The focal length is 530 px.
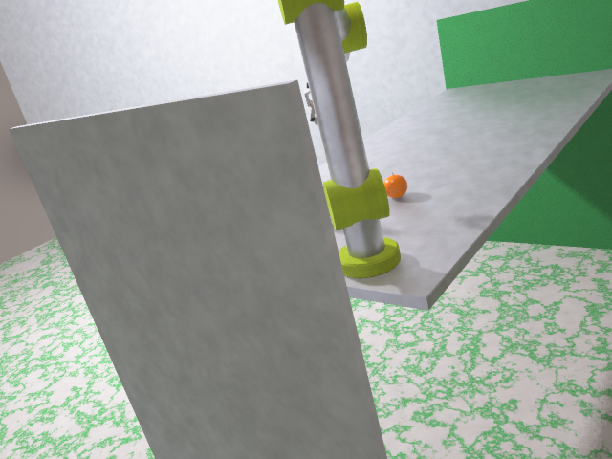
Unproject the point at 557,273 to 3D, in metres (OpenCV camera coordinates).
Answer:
(1.244, 0.216, 2.660)

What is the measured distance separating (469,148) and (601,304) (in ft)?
3.59

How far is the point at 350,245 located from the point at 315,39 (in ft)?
1.40

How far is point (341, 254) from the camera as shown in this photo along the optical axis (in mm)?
1190

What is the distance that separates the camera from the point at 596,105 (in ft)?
6.52

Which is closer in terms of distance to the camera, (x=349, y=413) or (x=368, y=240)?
(x=349, y=413)

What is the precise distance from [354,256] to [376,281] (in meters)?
0.08

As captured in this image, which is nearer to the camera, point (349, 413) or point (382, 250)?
point (349, 413)

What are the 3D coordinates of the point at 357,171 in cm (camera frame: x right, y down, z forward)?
(10.4, -11.8, 108.6)

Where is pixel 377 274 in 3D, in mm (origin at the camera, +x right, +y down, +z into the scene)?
(151, 96, 1130)

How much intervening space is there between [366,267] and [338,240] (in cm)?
24.3

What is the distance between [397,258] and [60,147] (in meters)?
0.74

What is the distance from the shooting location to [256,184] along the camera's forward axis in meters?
0.78

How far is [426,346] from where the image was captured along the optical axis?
236.1 centimetres

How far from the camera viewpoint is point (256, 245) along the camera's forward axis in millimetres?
840

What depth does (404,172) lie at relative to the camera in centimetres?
173.7

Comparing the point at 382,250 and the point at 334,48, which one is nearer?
the point at 334,48

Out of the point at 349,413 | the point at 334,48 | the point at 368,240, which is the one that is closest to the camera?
the point at 349,413

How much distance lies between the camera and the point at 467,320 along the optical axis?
8.096ft

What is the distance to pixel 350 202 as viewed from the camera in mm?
1088

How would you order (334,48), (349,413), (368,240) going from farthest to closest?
(368,240) > (334,48) > (349,413)

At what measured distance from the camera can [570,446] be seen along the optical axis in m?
1.72

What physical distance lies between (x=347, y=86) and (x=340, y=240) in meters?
0.43
